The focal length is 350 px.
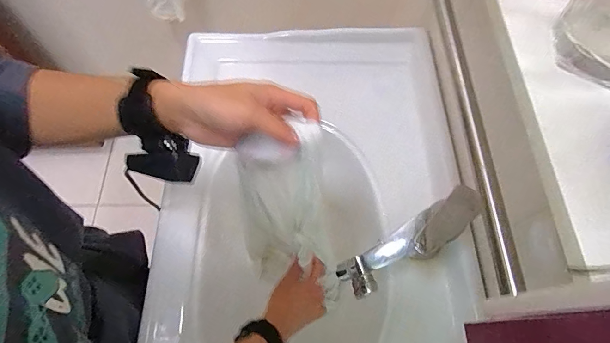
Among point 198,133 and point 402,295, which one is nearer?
point 198,133

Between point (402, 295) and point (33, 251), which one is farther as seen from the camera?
point (402, 295)

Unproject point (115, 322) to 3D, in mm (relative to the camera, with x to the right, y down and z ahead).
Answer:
(-232, 185, 434)

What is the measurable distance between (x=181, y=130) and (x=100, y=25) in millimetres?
833

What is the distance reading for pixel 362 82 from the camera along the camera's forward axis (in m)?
0.680

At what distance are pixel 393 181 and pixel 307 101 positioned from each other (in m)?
0.309

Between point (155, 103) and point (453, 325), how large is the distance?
47.9 cm

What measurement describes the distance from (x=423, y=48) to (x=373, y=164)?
9.73 inches

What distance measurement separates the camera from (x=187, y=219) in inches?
21.69

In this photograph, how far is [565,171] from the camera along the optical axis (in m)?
0.196

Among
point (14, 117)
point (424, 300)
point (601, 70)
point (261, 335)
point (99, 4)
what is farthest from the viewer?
point (99, 4)

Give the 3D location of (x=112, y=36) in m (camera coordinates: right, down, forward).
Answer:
(-0.523, -0.367, 0.963)

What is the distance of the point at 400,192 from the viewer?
0.572 m

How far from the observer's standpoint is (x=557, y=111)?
211mm

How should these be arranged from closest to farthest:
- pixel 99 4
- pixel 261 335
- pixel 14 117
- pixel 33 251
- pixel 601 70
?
pixel 601 70
pixel 33 251
pixel 14 117
pixel 261 335
pixel 99 4

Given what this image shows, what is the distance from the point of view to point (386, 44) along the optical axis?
0.686 m

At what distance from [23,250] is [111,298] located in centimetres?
19.3

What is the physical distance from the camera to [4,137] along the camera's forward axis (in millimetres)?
320

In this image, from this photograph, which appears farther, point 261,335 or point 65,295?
point 261,335

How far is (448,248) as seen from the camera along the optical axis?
0.519 metres

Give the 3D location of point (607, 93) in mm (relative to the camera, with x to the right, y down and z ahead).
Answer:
(182, -47, 213)

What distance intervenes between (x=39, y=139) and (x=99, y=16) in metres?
0.746

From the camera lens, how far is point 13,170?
0.327 meters
